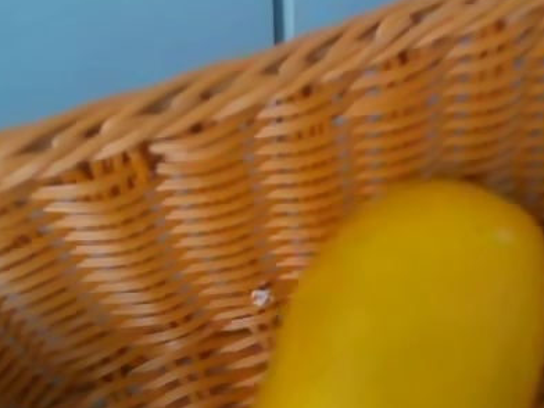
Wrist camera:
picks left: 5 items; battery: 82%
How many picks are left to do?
5 items
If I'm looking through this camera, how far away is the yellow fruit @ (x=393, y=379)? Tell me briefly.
Roughly 0.18 metres from the viewpoint.
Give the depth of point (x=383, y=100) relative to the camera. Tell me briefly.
Its depth is about 0.20 metres.
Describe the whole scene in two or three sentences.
A close view shows the inside of an orange-brown wicker basket with a braided rim. A smooth, rounded yellow object, possibly a fruit, fills the lower right. Beyond the rim is a plain blue-grey surface with a dark vertical line running down it.
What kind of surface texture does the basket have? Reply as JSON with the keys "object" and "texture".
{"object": "basket", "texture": "woven"}
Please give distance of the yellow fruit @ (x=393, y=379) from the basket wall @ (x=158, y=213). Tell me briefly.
Approximately 0.07 metres.
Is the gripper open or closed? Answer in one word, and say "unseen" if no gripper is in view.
Unseen
